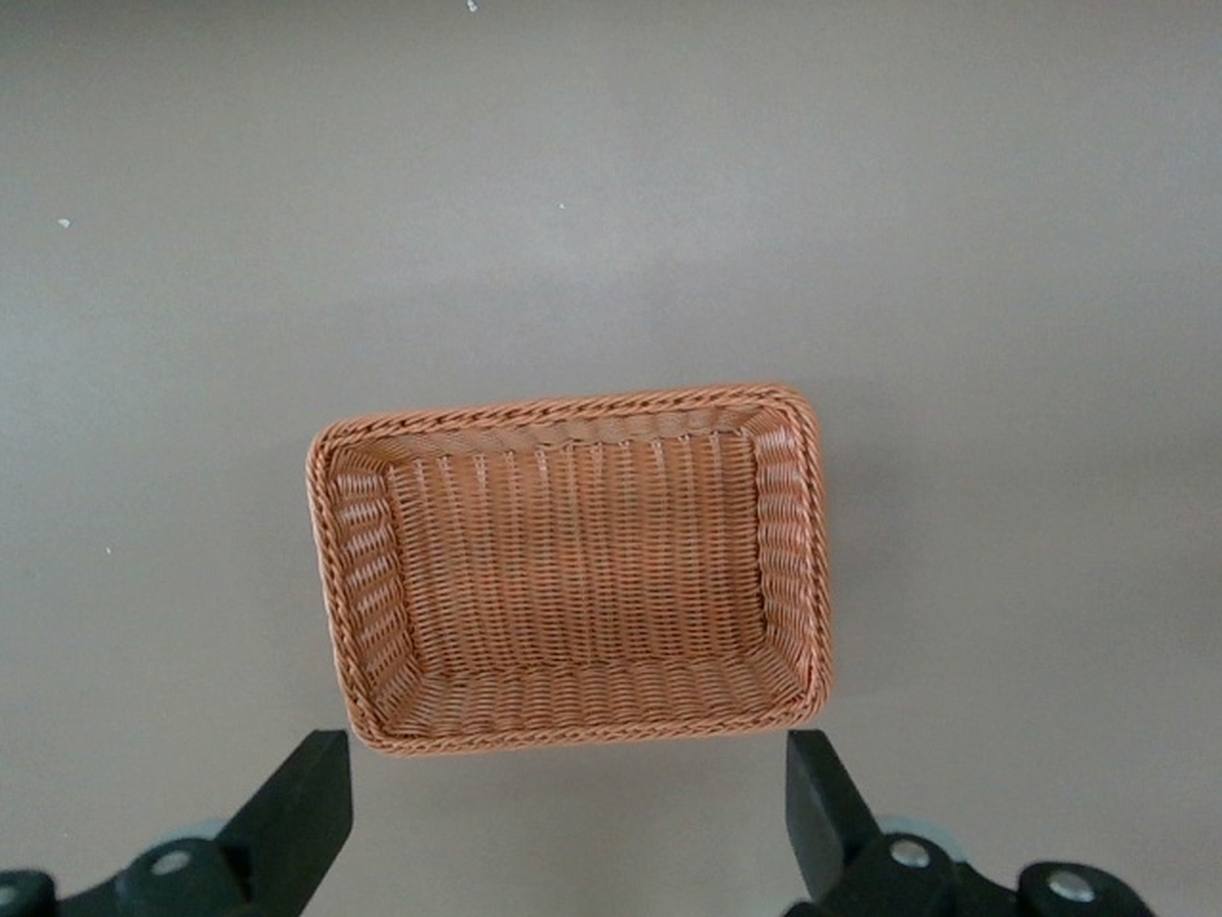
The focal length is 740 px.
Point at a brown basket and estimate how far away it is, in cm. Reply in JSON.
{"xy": [562, 572], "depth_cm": 56.5}
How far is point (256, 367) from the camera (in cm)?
54.8
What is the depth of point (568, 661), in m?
0.576
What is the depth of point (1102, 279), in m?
0.532
